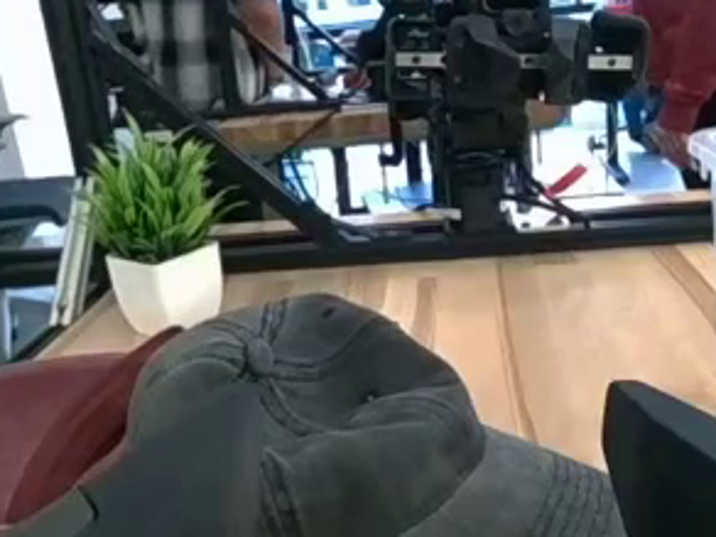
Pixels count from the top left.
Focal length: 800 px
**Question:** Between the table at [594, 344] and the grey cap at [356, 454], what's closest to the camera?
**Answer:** When the table at [594, 344] and the grey cap at [356, 454] are compared by distance to the camera, the closer is the grey cap.

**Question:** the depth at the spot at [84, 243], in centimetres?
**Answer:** Looking through the camera, the spot at [84, 243] is about 75.0 cm away.

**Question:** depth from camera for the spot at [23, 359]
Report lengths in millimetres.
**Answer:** The camera is separated from the spot at [23, 359] by 647 mm.

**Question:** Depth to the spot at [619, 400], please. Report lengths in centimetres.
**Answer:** From where the picture was taken, the spot at [619, 400] is about 10.0 cm away.

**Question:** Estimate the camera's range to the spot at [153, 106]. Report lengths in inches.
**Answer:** In camera coordinates, the spot at [153, 106] has a depth of 29.5 in.

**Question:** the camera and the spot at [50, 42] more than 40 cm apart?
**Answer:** yes

